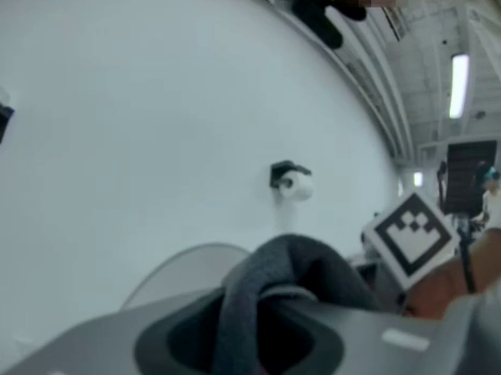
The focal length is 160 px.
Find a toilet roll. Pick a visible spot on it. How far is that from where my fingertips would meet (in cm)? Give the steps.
Where the fingertips would meet: pixel (243, 282), depth ≈ 11.0 cm
Toilet roll: pixel (297, 185), depth ≈ 56.1 cm
Forward = object depth - fingertip depth = 56.1 - 11.0 = 45.1 cm
Right of the fingertips ≈ 23.0 cm
Down from the fingertips ≈ -14.3 cm
Straight-line distance = √(forward² + right² + down²) = √(45.1² + 23.0² + (-14.3)²) = 52.6 cm
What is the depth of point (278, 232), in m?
0.670
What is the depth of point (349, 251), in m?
1.101
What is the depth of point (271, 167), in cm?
63.7
